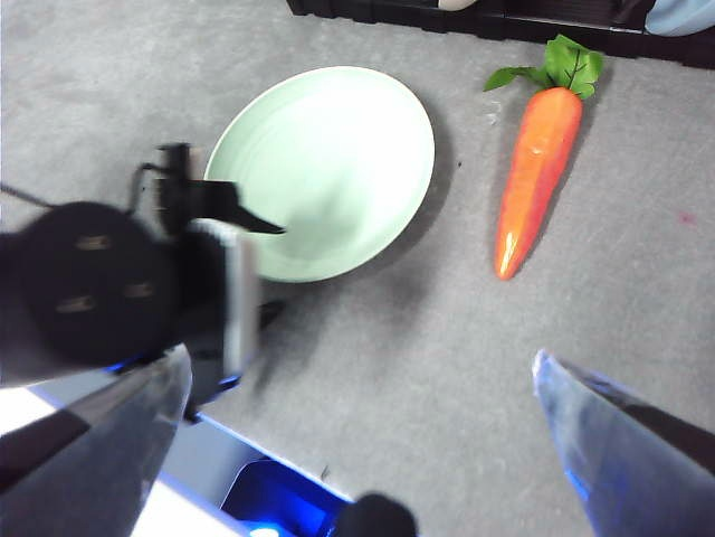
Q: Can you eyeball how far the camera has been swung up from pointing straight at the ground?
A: 28°
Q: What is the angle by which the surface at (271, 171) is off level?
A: 4°
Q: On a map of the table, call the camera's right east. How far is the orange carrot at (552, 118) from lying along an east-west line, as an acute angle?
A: 65°
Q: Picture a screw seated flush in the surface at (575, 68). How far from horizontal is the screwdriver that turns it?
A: 65°
